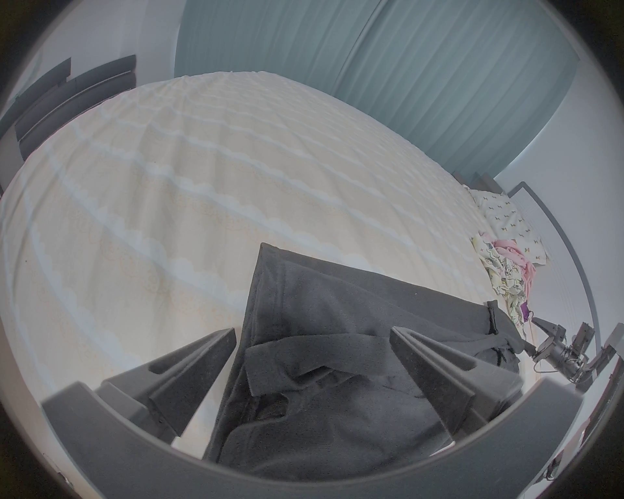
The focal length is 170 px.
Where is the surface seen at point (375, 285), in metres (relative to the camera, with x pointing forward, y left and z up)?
(0.163, -0.065, -0.037)

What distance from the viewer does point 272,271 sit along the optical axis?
132 mm

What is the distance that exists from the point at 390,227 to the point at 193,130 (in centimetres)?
33.1

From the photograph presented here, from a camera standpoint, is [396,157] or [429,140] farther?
[429,140]

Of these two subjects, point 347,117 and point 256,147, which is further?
point 347,117

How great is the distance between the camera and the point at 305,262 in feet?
0.490

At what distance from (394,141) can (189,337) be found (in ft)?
2.969

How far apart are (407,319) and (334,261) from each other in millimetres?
91

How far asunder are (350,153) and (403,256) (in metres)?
0.243

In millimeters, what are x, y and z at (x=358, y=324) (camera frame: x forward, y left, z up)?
(122, -37, -58)

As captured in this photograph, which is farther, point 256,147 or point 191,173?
point 256,147

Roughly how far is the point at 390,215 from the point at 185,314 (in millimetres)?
280

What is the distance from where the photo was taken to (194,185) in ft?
0.475

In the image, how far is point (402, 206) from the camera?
28.5 cm

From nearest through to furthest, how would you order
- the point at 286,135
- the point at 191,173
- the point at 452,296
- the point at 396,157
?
the point at 191,173 < the point at 452,296 < the point at 286,135 < the point at 396,157

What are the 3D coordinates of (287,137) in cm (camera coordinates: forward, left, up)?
(26.3, 4.2, 19.8)

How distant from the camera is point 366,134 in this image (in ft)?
1.582

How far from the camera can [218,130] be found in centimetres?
20.9

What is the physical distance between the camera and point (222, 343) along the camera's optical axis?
0.252 ft

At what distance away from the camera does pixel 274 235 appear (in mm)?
152

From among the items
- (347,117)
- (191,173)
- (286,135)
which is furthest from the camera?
(347,117)

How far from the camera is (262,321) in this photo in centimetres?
10.5

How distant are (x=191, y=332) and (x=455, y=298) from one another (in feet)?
1.040
